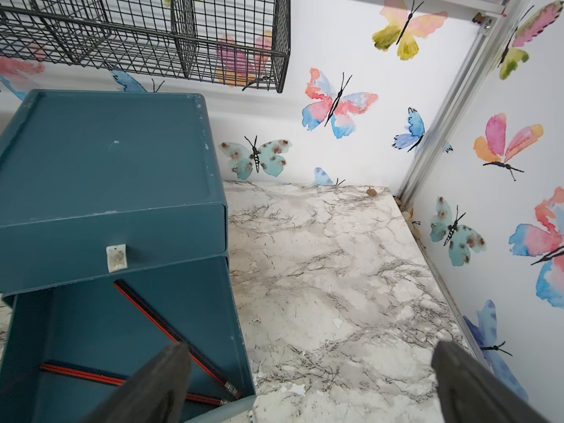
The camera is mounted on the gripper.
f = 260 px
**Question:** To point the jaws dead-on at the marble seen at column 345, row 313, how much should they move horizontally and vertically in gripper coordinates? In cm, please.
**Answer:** The alignment correction needed for the marble seen at column 345, row 313 in the gripper's frame is 6.5 cm to the right and 24.5 cm down.

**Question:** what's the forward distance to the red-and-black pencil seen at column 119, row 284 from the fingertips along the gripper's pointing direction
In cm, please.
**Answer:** About 17.4 cm, forward only.

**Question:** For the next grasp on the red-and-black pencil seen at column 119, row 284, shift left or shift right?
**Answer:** Hmm, left.

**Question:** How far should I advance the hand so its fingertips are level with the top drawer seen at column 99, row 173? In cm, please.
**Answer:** 15.8 cm ahead.

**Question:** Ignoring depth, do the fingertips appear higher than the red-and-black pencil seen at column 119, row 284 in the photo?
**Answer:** No.

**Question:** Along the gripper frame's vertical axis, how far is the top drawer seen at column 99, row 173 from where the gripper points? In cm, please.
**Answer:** Nudge it 1.1 cm up.

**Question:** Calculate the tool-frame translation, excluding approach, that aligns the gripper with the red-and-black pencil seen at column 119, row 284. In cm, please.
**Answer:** Move 21.6 cm to the left and 12.1 cm down.

